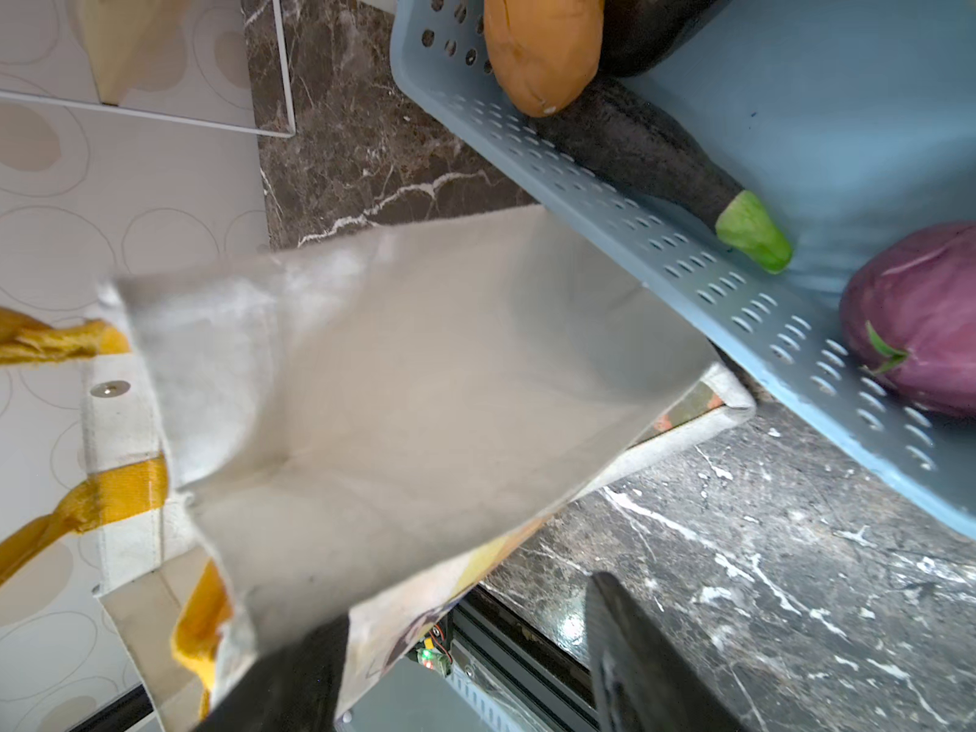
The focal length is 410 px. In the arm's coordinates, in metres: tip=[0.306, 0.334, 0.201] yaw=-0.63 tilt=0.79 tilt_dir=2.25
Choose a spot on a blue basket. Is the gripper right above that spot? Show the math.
Blue basket: at (873, 113)
Going straight down, the gripper lands at: (694, 395)
Error right in the image ≈ 0.044 m
Error up in the image ≈ 0.118 m
Image right, in the arm's axes = (cos(yaw), sin(yaw)) = (cos(-0.63), sin(-0.63)) = (0.808, -0.589)
Image up, in the arm's axes = (-sin(yaw), cos(yaw)) = (0.589, 0.808)
Move = error right × image right + error up × image up = 0.044 × (0.808, -0.589) + 0.118 × (0.589, 0.808) = (0.105, 0.069) m
Goal = tip + move = (0.306, 0.334) + (0.105, 0.069) = (0.411, 0.403) m
Length of the move = √(0.105² + 0.069²) = 0.126 m
Lined up (within 0.02 m)? 0.126 ≥ 0.02, so no
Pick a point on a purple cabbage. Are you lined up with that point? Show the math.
Purple cabbage: at (946, 308)
Going straight down, the gripper lands at: (694, 395)
Error right in the image ≈ 0.073 m
Error up in the image ≈ 0.056 m
Image right, in the arm's axes = (cos(yaw), sin(yaw)) = (cos(-0.63), sin(-0.63)) = (0.808, -0.589)
Image up, in the arm's axes = (-sin(yaw), cos(yaw)) = (0.589, 0.808)
Move = error right × image right + error up × image up = 0.073 × (0.808, -0.589) + 0.056 × (0.589, 0.808) = (0.092, 0.002) m
Goal = tip + move = (0.306, 0.334) + (0.092, 0.002) = (0.398, 0.336) m
Length of the move = √(0.092² + 0.002²) = 0.092 m
Lined up (within 0.02 m)? 0.092 ≥ 0.02, so no
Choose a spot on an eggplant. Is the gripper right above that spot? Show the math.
Eggplant: at (617, 133)
Going straight down, the gripper lands at: (694, 395)
Error right in the image ≈ -0.045 m
Error up in the image ≈ 0.119 m
Image right, in the arm's axes = (cos(yaw), sin(yaw)) = (cos(-0.63), sin(-0.63)) = (0.808, -0.589)
Image up, in the arm's axes = (-sin(yaw), cos(yaw)) = (0.589, 0.808)
Move = error right × image right + error up × image up = -0.045 × (0.808, -0.589) + 0.119 × (0.589, 0.808) = (0.034, 0.123) m
Goal = tip + move = (0.306, 0.334) + (0.034, 0.123) = (0.340, 0.457) m
Length of the move = √(0.034² + 0.123²) = 0.128 m
Lined up (within 0.02 m)? 0.128 ≥ 0.02, so no
